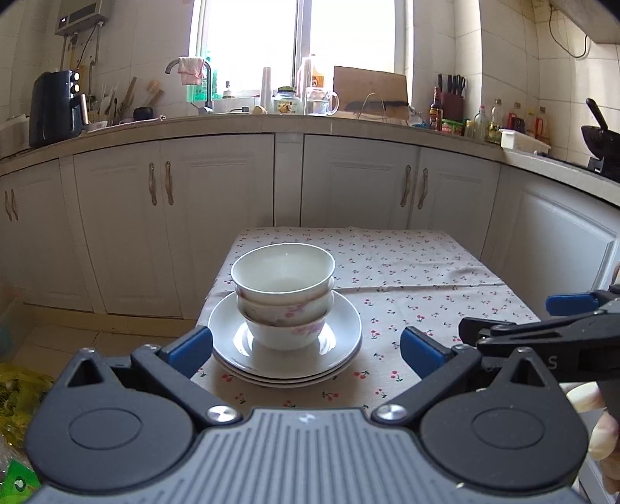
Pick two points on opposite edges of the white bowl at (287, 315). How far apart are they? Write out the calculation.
Physical span ≈ 9.4 cm
Edges: (241, 312), (332, 299)
Span in the image = sqrt((332 - 241)^2 + (312 - 299)^2) = 92 px
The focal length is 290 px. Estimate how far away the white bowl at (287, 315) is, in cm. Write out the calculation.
Distance = focal length * physical span / span in the image = 290 * 9.4 / 92 = 29.6 cm
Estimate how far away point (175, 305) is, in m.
1.035
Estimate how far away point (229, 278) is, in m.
0.508
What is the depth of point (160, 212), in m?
0.866
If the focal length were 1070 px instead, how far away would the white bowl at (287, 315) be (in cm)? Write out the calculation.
Distance = focal length * physical span / span in the image = 1070 * 9.4 / 92 = 109.3 cm
